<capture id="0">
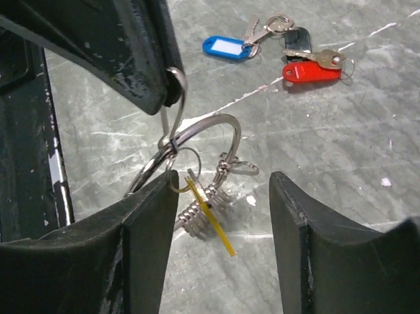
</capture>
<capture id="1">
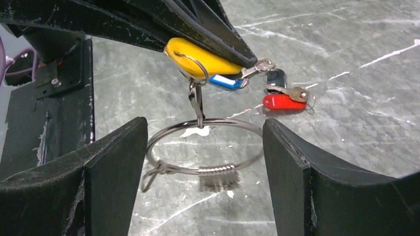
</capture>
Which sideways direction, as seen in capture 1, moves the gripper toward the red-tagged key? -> right
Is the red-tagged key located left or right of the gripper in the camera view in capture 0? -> right
